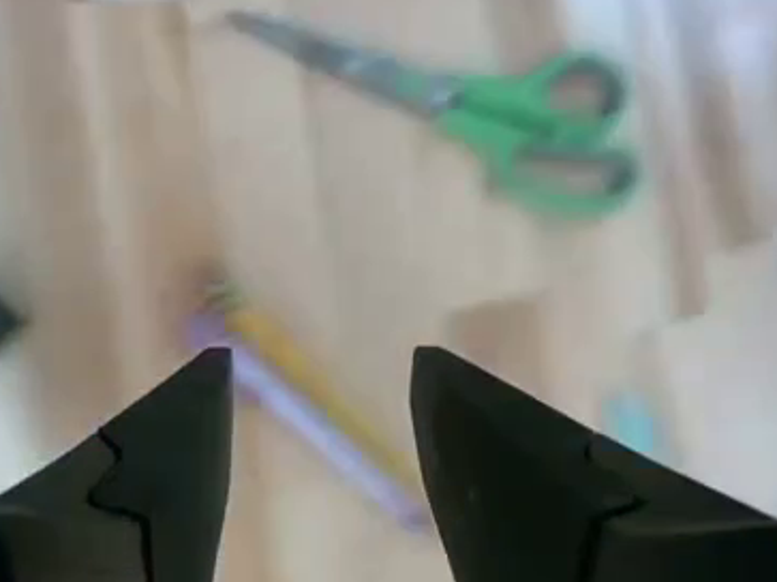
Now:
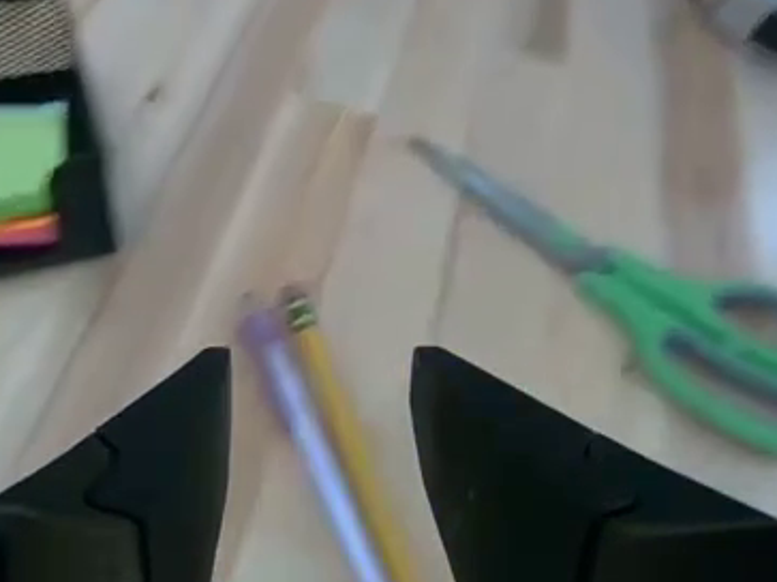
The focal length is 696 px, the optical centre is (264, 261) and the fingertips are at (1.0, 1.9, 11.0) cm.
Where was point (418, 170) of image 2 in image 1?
[247, 47]
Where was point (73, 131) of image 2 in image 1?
out of view
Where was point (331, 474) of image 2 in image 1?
[314, 423]
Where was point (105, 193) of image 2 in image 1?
out of view
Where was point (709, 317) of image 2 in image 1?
[540, 110]
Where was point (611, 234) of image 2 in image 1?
[446, 47]
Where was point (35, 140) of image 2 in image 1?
out of view
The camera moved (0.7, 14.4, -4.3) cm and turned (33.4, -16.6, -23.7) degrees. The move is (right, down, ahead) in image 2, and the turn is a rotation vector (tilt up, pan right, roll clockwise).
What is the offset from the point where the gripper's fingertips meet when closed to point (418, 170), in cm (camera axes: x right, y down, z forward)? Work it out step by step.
In image 1: (247, 47)
Lens distortion: small
Without the rotation = (247, 47) rotated by (-33.4, 16.6, 23.7) degrees = (458, 512)
Shift in y = 512 − 170 = 342 px
Pixels from centre = 512 − 261 = 251 px
Depth = (focal length × move down − pixels from centre × move ahead) ÷ shift = (696 × 14.4 − 251 × (-4.3)) ÷ 342 = (10022.4 − (-1079.3)) ÷ 342 = 11101.7 ÷ 342 = 32.5 cm
Right of the camera = (x − centre x) × depth ÷ focal length = (418 − 264) × 32.5 ÷ 696 = 7.2 cm
Down from the camera = (y − centre y) × depth ÷ focal length = (170 − 261) × 32.5 ÷ 696 = -4.2 cm
Offset = (right, down, depth) − fingertips = (7.2, -4.2, 32.5) − (1.0, 1.9, 11.0) = (6.2, -6.1, 21.5) cm
Is that point where the fingertips would close? no
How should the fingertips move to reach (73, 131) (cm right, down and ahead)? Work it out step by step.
In image 1: out of view, so can't triangulate
Depth ≈ 30.0 cm
Right of the camera = (x − centre x) × depth ÷ focal length = (73 − 264) × 30.0 ÷ 696 = -8.2 cm
Down from the camera = (y − centre y) × depth ÷ focal length = (131 − 261) × 30.0 ÷ 696 = -5.6 cm
Offset = (right, down, depth) − fingertips = (-8.2, -5.6, 30.0) − (1.0, 1.9, 11.0) = (-9.2, -7.5, 19.0) cm
Is that point where the fingertips would close? no
